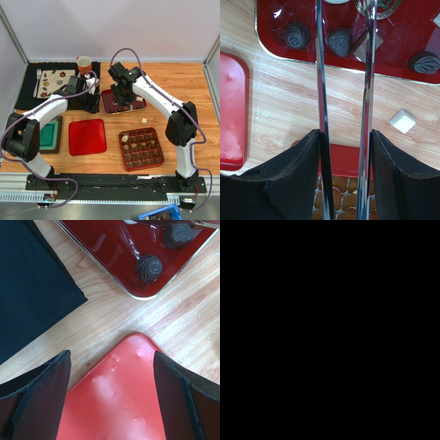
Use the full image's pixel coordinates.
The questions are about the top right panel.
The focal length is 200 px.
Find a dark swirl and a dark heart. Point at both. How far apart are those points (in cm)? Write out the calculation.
Dark swirl: pixel (297, 35), depth: about 21.1 cm
Dark heart: pixel (339, 42), depth: about 21.7 cm
Gap in the image plane: about 4.5 cm
Depth gap = 21.7 - 21.1 = 0.6 cm
Distance = sqrt(gap in the image plane^2 + depth gap^2) = sqrt(4.5^2 + 0.6^2) = 4.5 cm
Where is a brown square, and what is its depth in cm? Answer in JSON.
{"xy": [360, 46], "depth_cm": 22.2}
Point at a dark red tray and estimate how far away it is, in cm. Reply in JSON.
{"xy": [265, 51], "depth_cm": 21.6}
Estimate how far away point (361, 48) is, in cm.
22.3
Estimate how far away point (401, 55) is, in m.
0.244
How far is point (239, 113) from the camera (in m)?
0.274
